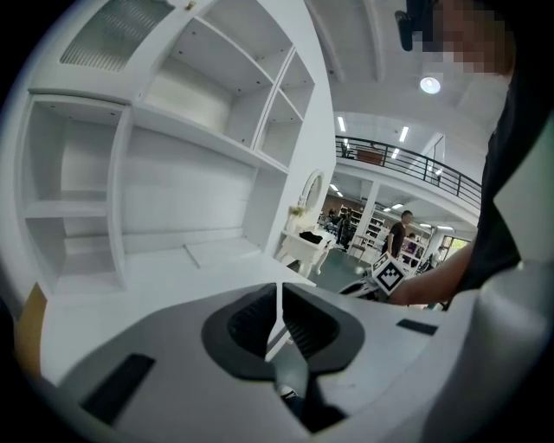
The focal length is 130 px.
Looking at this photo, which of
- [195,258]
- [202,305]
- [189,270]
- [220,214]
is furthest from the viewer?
[220,214]

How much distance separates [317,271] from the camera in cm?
214.2

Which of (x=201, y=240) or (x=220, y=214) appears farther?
(x=220, y=214)

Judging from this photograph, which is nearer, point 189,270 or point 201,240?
point 189,270

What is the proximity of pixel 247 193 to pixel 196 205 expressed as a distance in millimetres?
334

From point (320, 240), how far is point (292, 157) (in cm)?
103.9

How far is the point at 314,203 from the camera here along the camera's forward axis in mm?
1972

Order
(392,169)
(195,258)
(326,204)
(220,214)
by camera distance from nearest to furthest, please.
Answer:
(195,258) → (220,214) → (392,169) → (326,204)

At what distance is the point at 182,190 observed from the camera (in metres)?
0.50

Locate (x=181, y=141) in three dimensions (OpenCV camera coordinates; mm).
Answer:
(-398, -330, 416)

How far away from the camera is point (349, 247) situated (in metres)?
3.67

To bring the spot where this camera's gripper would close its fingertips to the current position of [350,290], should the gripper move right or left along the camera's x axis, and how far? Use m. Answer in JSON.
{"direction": "right", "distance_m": 0.200}

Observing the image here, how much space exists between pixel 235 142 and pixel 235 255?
1.721ft

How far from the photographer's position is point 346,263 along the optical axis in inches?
122.47

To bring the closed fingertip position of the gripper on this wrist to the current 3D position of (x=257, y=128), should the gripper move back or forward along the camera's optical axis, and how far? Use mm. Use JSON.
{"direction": "forward", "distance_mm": 318}

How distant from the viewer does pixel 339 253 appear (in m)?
3.78

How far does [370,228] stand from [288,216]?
15.862ft

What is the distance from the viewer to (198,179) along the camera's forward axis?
0.55m

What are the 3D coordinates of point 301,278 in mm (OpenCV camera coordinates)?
(128, 307, 663)

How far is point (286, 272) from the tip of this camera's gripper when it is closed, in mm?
605

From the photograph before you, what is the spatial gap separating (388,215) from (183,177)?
6.31 meters

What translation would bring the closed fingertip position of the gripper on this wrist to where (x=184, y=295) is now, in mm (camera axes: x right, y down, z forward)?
(-311, 190, 229)

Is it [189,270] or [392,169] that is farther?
[392,169]

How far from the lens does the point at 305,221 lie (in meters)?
1.65

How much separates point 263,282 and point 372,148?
5.24 m

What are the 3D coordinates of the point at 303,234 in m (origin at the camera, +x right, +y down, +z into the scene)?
(0.290, 0.146, 1.455)

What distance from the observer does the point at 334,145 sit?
192.1 cm
